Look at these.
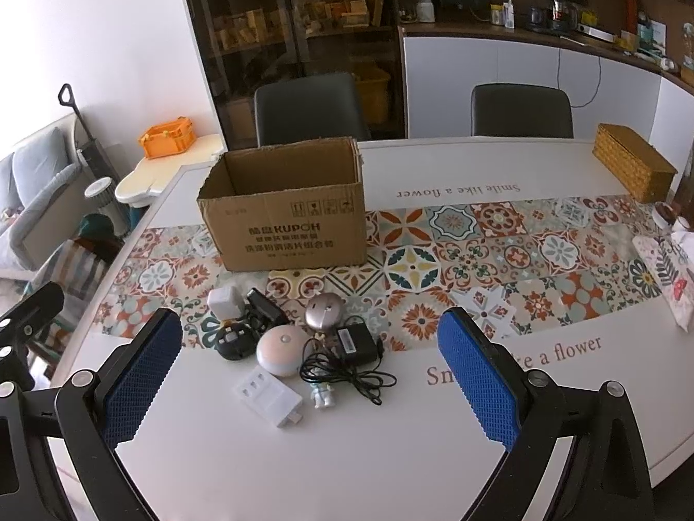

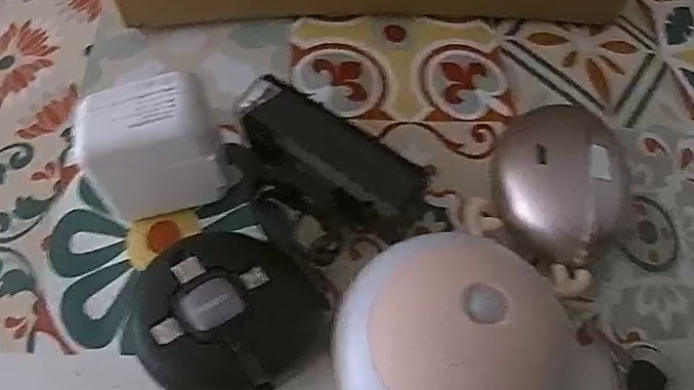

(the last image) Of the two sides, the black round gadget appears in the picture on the left.
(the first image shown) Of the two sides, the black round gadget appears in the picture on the left.
